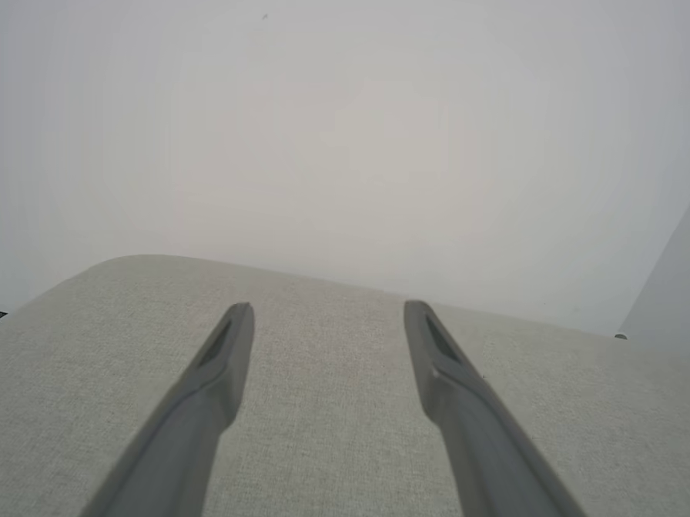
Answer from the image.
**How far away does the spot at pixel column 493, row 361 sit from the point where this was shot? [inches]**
About 15.3 in.

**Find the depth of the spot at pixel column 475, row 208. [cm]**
About 66.2 cm.

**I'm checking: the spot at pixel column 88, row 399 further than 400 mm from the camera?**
Nope.

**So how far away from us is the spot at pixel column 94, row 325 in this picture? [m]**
About 0.359 m.

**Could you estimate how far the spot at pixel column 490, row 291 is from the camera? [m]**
About 0.727 m.

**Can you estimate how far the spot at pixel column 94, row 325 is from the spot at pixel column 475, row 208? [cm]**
About 57.9 cm.

